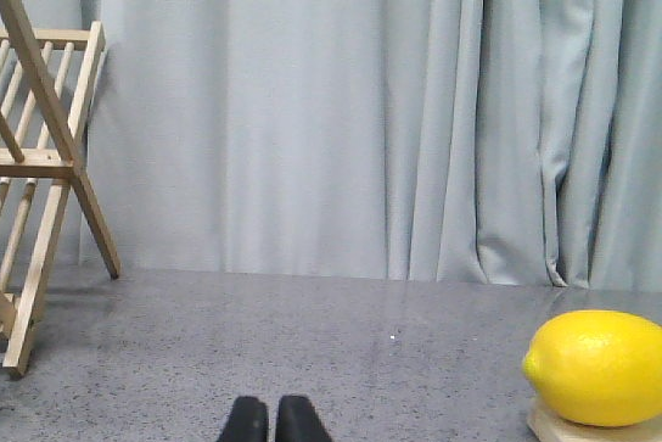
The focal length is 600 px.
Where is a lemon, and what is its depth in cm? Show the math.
Location: (593, 362)
Opposite edges: (592, 311), (592, 424)
Apparent size = 424 - 311 = 113 px
True size ≈ 6.3 cm
Distance = focal length × true size / apparent size = 600 × 6.3 / 113 = 33.5 cm
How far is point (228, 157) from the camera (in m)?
0.73
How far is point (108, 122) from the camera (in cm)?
69.0
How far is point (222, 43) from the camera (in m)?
0.69
